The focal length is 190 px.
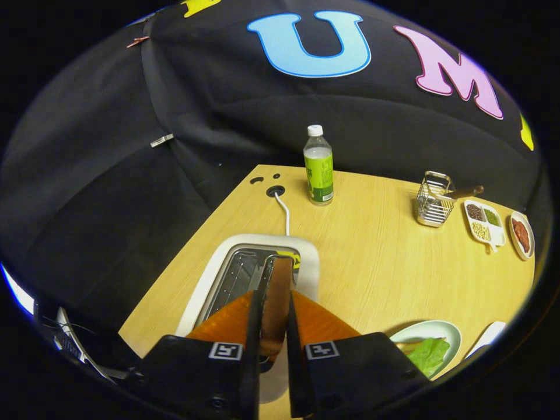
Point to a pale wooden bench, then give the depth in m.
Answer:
(393, 262), 0.303 m

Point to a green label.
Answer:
(319, 166)

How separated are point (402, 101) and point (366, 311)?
21.72 inches

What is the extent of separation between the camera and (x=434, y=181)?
0.344 meters

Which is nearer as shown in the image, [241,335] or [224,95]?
[241,335]

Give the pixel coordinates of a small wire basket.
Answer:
[434,200]

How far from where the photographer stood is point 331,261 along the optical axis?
336 millimetres

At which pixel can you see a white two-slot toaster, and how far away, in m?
[305, 256], 0.176 m

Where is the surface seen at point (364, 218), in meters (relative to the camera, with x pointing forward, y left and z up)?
(0.403, -0.192, -0.020)

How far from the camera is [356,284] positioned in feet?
0.946

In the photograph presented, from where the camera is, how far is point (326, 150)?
37.5 centimetres

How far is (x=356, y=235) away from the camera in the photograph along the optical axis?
37.3 centimetres

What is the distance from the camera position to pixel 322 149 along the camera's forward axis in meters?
0.372

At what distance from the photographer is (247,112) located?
0.553 m

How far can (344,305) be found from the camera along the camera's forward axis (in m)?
0.263

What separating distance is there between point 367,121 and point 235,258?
0.507 m

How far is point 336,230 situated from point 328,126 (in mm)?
345

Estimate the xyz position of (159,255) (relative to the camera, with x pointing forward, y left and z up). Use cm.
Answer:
(67.8, 51.3, -21.6)

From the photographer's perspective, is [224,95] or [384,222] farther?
[224,95]

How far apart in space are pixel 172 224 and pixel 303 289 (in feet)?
2.492

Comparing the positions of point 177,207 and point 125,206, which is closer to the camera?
point 125,206

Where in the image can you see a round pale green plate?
[422,331]
